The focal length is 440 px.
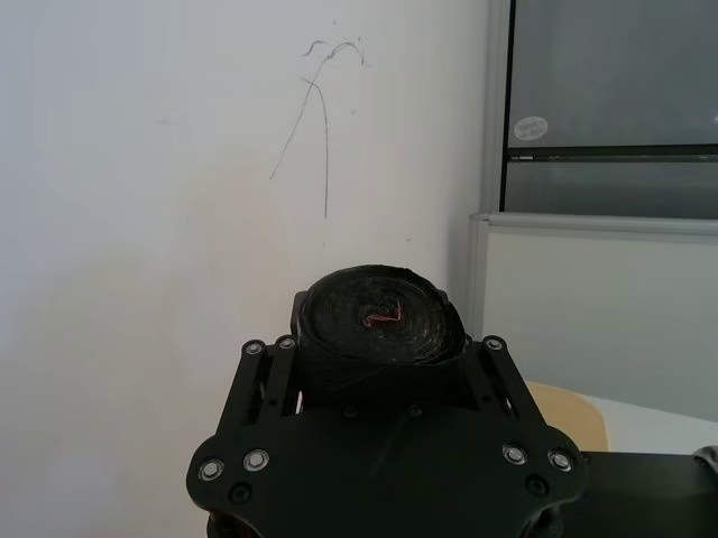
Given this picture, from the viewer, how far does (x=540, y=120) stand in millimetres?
1227

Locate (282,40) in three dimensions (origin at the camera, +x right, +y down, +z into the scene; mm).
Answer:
(-68, -191, 378)

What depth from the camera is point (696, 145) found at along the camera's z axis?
1.096 meters

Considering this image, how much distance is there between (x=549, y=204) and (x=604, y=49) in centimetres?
41.7

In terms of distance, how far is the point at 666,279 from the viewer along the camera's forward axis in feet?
2.818

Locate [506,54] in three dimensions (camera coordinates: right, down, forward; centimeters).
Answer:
(37.9, -54.1, 114.1)

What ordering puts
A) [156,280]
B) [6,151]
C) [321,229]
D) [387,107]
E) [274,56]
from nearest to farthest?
[6,151] → [156,280] → [274,56] → [321,229] → [387,107]

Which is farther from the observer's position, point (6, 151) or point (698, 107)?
point (698, 107)

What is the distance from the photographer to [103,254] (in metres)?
0.252

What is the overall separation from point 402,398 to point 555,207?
1.272 m

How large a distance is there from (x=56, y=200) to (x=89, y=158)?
3.0 cm

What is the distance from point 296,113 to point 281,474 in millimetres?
360

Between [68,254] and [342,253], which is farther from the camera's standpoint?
[342,253]

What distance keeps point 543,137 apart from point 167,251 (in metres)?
1.188

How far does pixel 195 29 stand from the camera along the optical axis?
29.5cm

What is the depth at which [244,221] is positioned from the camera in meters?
0.361

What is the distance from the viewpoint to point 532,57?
1.205 meters

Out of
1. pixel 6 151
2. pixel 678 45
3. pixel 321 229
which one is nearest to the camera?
pixel 6 151

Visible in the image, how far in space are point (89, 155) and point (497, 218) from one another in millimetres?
857

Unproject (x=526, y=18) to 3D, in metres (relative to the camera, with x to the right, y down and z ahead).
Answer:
(0.452, -0.665, 1.194)

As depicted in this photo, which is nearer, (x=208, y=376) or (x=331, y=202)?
(x=208, y=376)

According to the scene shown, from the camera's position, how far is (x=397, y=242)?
0.677 metres

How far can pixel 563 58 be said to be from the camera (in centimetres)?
117.4
